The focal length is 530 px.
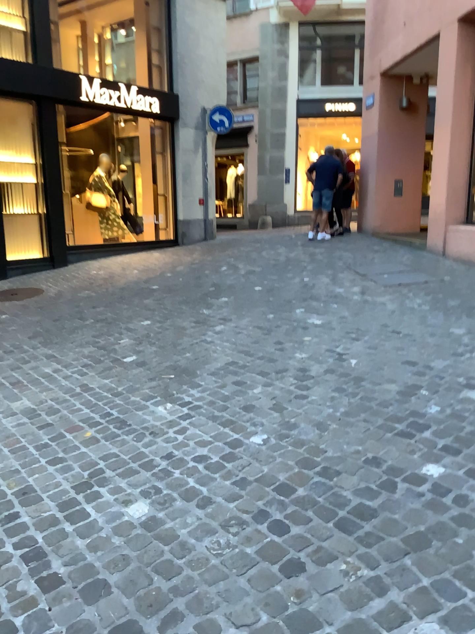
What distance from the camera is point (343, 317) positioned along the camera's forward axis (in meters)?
4.75

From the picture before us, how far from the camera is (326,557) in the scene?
1.80 m

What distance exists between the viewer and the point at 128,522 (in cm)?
207

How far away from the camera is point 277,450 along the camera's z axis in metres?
2.54

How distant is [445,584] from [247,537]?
0.67 m

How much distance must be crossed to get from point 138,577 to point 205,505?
0.43m

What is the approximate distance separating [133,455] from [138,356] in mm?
1644

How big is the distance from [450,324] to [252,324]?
1676 mm

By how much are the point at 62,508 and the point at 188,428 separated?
82cm

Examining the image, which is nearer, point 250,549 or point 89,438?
point 250,549

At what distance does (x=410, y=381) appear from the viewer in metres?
3.20

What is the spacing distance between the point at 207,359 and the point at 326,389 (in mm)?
1086

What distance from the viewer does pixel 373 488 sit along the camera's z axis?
2162mm

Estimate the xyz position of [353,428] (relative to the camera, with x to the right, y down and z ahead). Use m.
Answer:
(0.60, 0.60, 2.68)

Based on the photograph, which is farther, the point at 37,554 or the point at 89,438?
the point at 89,438

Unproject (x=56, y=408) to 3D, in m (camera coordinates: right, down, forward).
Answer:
(-1.12, 0.61, 3.29)

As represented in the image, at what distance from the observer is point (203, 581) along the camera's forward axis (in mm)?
1723

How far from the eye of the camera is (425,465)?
2.29m

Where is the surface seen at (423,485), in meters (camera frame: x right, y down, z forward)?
(0.76, 0.71, 2.15)

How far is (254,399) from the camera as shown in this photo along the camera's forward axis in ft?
10.4
